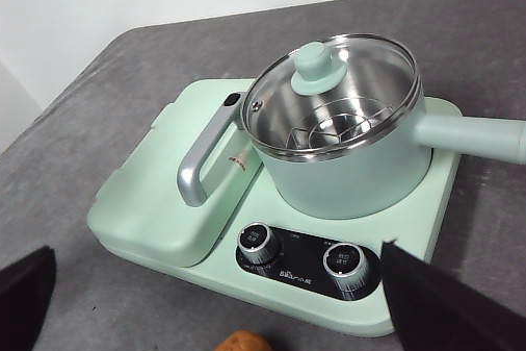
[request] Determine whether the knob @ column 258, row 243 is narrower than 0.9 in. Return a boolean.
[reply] False
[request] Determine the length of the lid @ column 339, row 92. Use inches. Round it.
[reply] 6 in
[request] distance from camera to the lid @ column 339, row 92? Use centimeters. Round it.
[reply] 43 cm
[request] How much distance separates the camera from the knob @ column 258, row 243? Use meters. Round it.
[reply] 0.42 m
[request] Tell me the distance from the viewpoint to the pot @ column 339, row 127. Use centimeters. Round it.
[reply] 45 cm
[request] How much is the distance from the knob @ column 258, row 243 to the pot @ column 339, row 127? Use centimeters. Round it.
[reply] 13 cm
